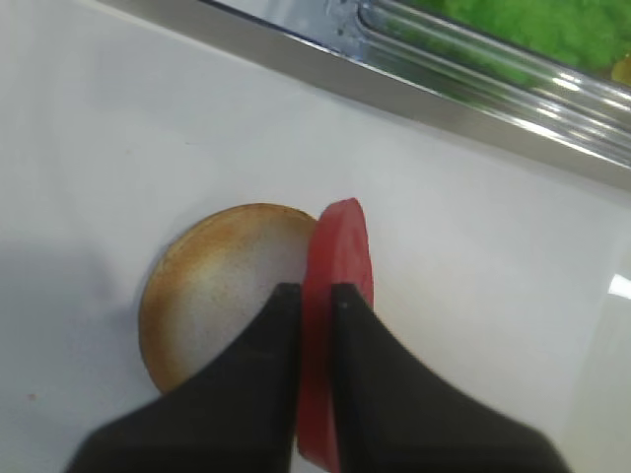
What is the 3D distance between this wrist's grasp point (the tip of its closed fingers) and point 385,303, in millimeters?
95

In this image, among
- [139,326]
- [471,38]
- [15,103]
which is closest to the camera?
[471,38]

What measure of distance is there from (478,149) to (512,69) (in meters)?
0.05

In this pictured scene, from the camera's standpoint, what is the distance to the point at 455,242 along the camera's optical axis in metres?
0.21

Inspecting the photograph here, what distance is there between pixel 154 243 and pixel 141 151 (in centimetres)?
4.2

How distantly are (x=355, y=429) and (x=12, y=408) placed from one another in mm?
202

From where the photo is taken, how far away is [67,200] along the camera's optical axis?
0.21 metres

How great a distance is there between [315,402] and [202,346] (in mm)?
94

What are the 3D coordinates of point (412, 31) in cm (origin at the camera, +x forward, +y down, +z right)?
(17.1, -6.8, 3.3)

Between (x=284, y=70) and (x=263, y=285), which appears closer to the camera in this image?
(x=263, y=285)

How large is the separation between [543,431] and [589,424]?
2.0cm

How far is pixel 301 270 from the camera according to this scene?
196 mm

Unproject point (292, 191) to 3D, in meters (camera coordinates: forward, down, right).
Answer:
(0.216, -0.013, -0.012)

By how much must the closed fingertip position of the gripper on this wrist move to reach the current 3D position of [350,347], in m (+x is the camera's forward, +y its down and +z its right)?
(-0.036, -0.003, 0.006)

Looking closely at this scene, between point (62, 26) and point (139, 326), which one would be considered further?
point (62, 26)

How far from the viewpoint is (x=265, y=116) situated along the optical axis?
8.63 inches

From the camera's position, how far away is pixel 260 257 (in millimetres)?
197

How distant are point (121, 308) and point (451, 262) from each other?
0.477ft

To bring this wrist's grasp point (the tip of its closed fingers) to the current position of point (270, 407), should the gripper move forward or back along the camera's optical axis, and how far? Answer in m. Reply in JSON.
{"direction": "back", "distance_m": 0.058}

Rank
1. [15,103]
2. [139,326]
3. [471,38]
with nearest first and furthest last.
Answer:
[471,38] → [139,326] → [15,103]

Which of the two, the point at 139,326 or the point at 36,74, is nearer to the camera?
the point at 139,326

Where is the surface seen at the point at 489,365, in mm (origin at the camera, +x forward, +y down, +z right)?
(210, 62, 74)

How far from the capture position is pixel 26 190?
214 mm

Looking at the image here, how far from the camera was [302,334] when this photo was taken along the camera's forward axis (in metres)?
0.11

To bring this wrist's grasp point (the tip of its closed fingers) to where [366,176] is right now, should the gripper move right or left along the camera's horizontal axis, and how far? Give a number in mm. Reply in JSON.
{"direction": "right", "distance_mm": 22}

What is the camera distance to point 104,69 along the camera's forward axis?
22.1cm

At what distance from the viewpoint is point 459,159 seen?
217 millimetres
